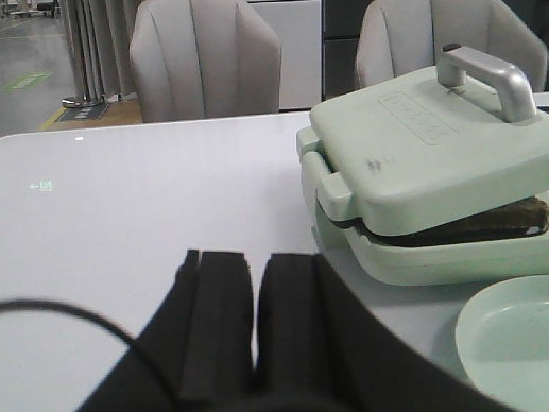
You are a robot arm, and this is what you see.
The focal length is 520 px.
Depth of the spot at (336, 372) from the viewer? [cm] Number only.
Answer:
8.2
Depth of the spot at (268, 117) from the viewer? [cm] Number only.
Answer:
89.1
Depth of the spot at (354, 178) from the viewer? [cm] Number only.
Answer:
40.7
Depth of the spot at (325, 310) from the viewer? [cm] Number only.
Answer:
9.5
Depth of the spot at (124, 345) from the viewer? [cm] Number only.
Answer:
38.1
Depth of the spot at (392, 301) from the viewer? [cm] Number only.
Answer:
42.2
